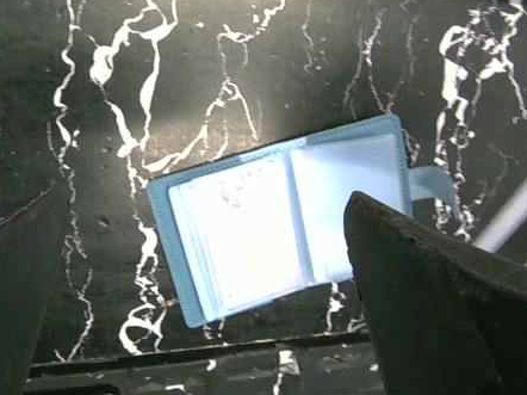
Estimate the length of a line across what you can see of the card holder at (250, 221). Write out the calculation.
True size: about 19.1 cm
Opposite edges: (166, 256), (439, 170)
Size in the image = sqrt((439 - 166)^2 + (256 - 170)^2) = 286 px
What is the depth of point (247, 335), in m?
0.314
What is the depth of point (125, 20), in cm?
24.8
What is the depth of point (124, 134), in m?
0.263
